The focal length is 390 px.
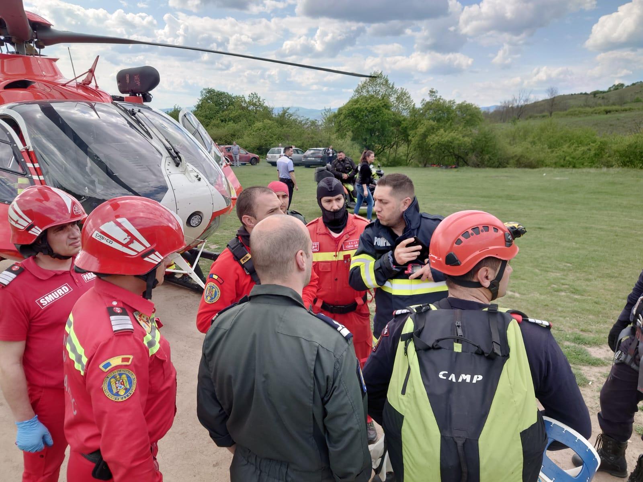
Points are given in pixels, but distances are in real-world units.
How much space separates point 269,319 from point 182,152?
447 cm

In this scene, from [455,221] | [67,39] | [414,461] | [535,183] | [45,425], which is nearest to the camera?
[414,461]

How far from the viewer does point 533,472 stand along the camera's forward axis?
1.50 meters

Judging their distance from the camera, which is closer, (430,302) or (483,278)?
(483,278)

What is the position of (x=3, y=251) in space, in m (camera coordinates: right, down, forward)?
(-2.86, 0.10, 3.55)

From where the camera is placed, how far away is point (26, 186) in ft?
13.6

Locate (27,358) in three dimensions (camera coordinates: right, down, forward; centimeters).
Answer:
(-159, 64, 213)

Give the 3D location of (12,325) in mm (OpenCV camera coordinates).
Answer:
(-1591, 434, 2035)

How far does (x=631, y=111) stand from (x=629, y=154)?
3881cm

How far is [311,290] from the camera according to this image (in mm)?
3078

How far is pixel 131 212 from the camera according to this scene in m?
1.77

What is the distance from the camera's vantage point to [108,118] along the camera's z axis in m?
5.02

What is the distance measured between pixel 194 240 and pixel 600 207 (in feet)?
49.9

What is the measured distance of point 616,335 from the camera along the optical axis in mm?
3195

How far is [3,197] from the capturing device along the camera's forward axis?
13.0 feet

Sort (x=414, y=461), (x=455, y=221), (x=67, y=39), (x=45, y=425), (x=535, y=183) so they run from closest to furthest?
(x=414, y=461) → (x=455, y=221) → (x=45, y=425) → (x=67, y=39) → (x=535, y=183)

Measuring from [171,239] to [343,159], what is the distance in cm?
1038

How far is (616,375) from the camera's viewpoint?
2.85 meters

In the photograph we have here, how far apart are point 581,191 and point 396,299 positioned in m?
20.1

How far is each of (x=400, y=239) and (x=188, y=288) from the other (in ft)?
15.5

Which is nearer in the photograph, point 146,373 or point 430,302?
point 146,373

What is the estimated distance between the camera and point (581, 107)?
2682 inches

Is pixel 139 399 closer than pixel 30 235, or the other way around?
pixel 139 399
